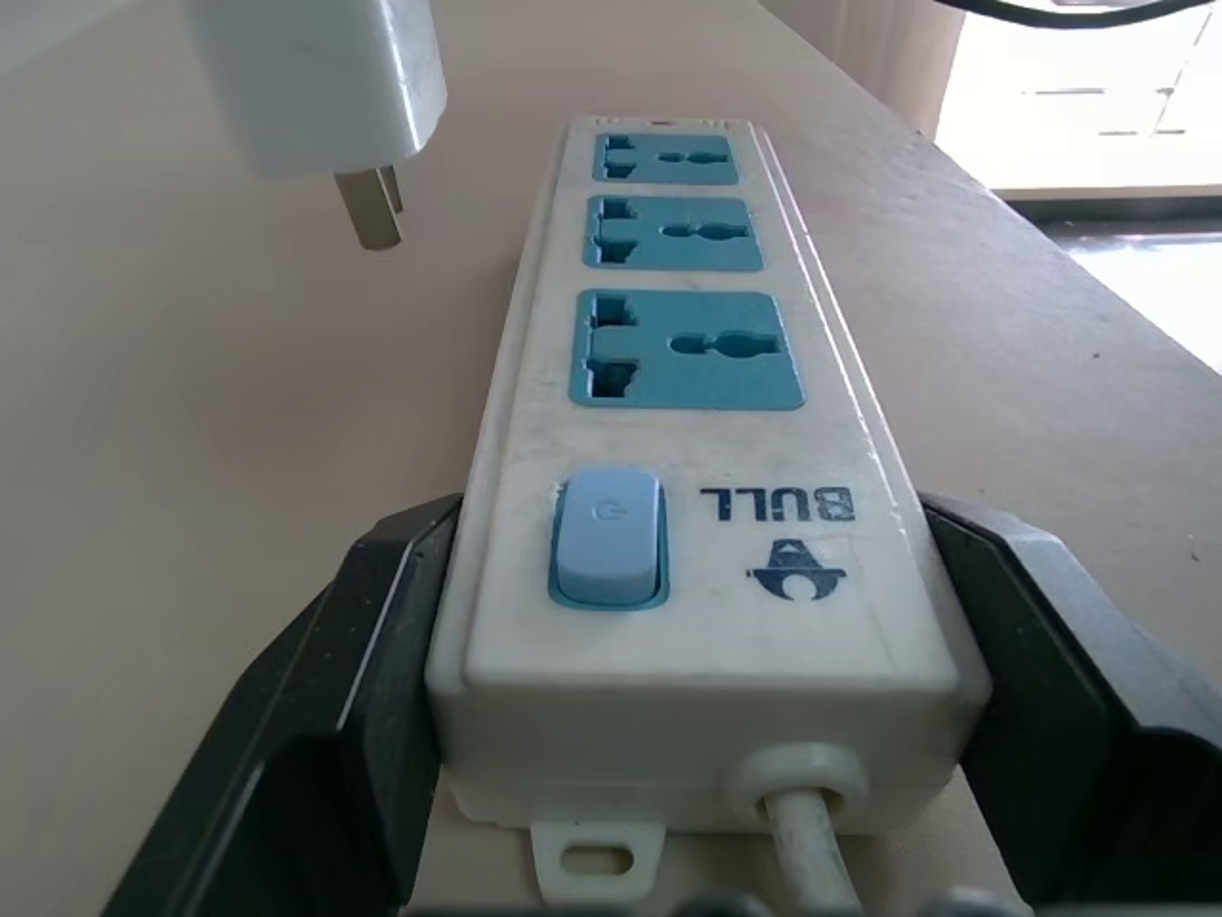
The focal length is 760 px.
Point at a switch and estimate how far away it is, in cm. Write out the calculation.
Location: (608, 539)
Endpoints: (558, 534), (660, 538)
Apparent size = √((660 − 558)² + (538 − 534)²) = 102 px
Actual size ≈ 1.1 cm
Distance = focal length × actual size / apparent size = 760 × 1.1 / 102 = 8.2 cm
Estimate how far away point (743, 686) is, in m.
0.072
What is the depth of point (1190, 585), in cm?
11.8
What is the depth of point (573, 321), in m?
0.121
